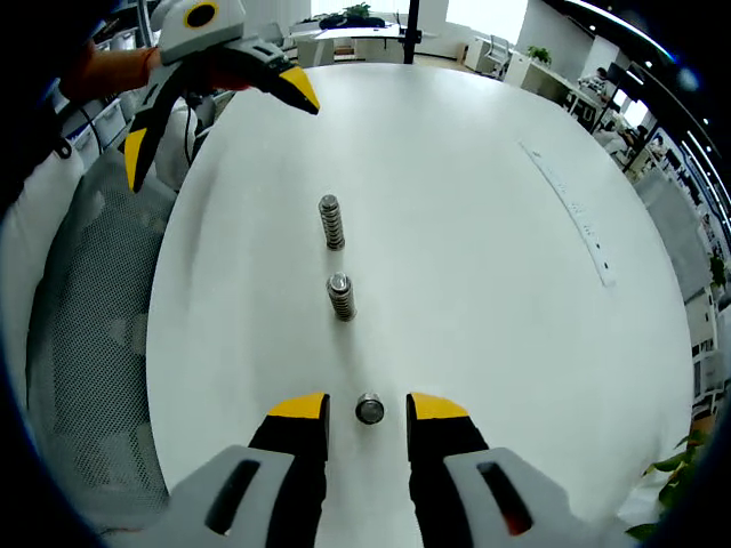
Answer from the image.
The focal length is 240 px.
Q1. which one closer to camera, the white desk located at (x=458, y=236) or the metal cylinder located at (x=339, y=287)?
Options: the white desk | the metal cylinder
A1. the metal cylinder

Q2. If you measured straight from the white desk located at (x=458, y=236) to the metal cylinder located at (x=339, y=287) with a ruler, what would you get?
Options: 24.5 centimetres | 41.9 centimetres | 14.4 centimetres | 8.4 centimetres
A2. 14.4 centimetres

